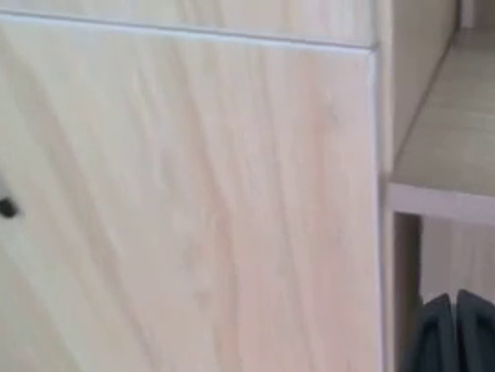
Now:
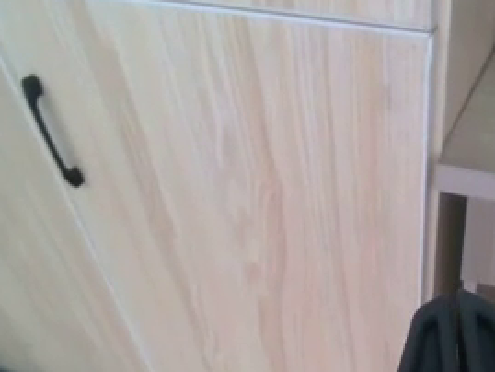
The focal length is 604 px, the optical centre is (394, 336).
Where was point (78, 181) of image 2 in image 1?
[10, 212]
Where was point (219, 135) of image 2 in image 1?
[157, 160]
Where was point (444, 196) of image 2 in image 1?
[398, 215]
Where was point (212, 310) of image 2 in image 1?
[165, 338]
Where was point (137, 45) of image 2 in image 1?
[60, 68]
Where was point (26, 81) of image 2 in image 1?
out of view
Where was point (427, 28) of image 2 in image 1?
[369, 44]
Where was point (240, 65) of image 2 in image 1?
[173, 87]
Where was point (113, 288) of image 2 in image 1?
[58, 320]
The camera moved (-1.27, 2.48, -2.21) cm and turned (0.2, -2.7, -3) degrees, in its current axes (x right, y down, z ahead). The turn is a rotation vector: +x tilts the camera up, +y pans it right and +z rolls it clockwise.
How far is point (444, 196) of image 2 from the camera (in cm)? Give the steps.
In image 1: (398, 215)
Lens distortion: small
With the camera's turn undone = (398, 215) rotated by (-0.2, 2.7, 3) degrees = (433, 218)
Shift in y = 218 - 196 = 22 px
Pixels from centre = 218 - 336 = -118 px
Depth = (focal length * move down - pixels from centre * move ahead) / shift = (604 * 2.48 - (-118) * (-2.21)) / 22 = (1497.92 - 260.78) / 22 = 1237.14 / 22 = 56.2 cm
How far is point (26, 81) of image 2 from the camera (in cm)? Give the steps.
In image 1: out of view, so can't triangulate
Depth: about 56.0 cm
